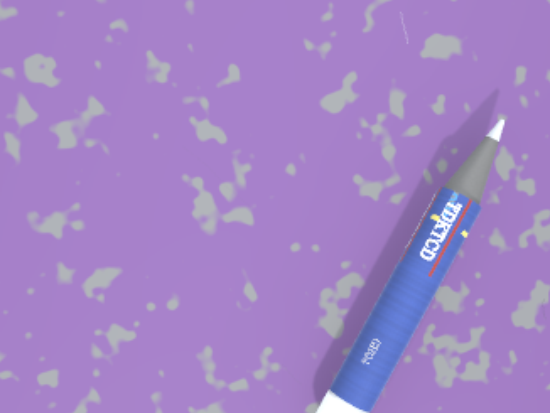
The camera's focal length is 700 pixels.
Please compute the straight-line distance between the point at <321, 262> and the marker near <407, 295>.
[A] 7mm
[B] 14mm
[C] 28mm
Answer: C
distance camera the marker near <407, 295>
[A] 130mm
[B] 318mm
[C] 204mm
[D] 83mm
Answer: C
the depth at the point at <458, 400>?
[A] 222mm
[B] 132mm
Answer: A
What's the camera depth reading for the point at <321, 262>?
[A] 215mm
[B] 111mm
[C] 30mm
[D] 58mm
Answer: A
